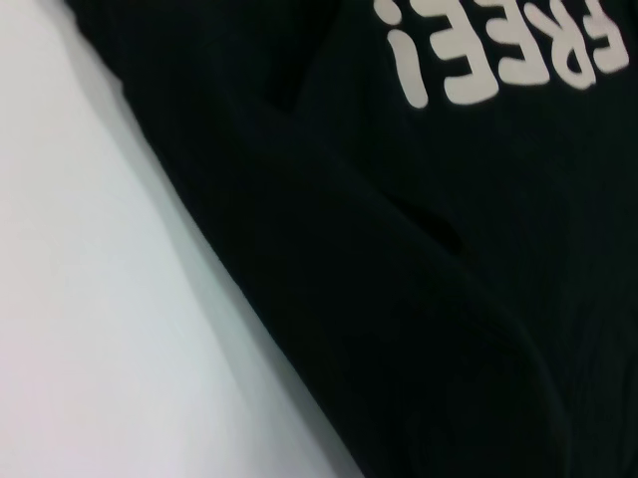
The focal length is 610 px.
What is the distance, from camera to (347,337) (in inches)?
7.19

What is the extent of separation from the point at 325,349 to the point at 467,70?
0.502ft

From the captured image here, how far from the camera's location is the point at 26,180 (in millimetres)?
173

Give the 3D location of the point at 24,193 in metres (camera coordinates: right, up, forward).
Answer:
(-0.081, 0.014, 0.172)

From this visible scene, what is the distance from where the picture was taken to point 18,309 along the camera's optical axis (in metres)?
0.163

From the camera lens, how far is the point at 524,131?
0.907 ft

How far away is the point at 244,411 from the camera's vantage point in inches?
7.23

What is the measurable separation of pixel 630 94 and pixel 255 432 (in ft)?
0.896

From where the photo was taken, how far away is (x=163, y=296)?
182mm

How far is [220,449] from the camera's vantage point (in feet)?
0.582

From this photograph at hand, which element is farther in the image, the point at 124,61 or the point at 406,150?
the point at 406,150

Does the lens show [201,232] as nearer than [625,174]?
Yes

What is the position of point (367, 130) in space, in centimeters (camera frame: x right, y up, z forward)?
(2.1, 4.2, 22.9)

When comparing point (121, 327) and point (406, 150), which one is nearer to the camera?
point (121, 327)

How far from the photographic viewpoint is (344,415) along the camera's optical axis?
18.8 cm

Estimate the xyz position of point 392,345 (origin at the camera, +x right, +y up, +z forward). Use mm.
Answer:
(23, -30, 178)

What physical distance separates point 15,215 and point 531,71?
0.236m

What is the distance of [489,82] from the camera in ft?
0.907

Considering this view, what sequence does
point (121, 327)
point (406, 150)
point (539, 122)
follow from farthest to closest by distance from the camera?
1. point (539, 122)
2. point (406, 150)
3. point (121, 327)

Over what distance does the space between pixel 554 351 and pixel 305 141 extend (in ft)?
0.427

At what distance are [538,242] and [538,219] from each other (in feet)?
0.037

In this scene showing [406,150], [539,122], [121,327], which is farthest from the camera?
[539,122]

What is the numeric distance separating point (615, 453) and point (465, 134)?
139 mm
